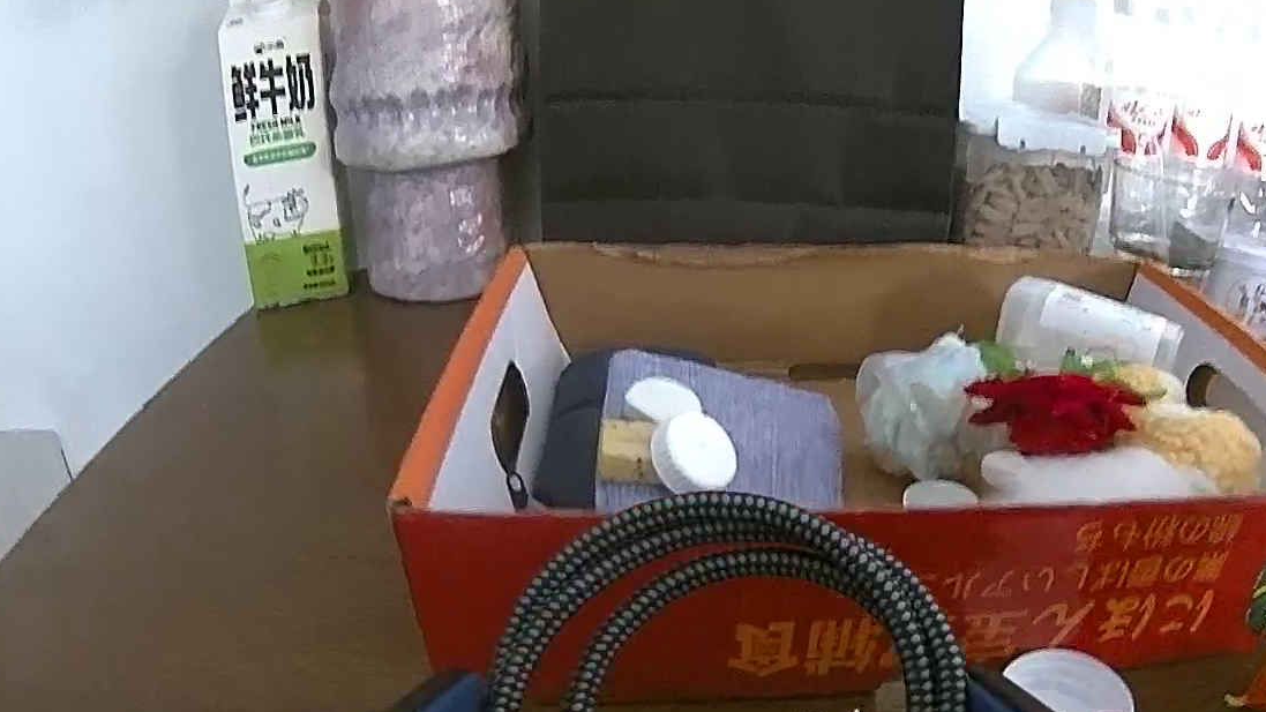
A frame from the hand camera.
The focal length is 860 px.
Q1. Where would you grab the red flower at pixel 1056,414, its right or left side, to pull it in toward the middle of the image?
A1. left

Q2. To push the milk carton at pixel 274,65 out of the shot without it ever being centred, should the camera turn left or right?
A2. right

